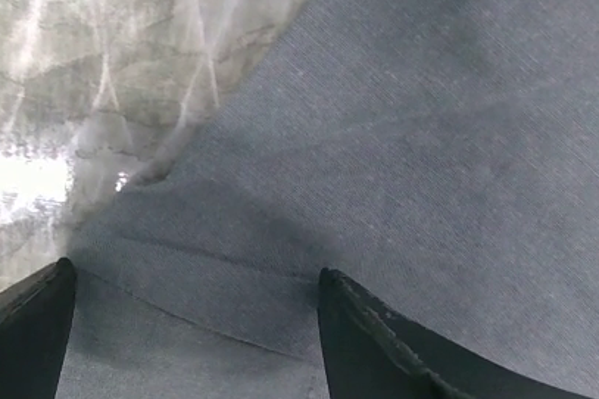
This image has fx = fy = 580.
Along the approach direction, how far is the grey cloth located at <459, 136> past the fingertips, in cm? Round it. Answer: about 2 cm
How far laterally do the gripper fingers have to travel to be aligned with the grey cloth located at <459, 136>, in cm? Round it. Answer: right: 6 cm
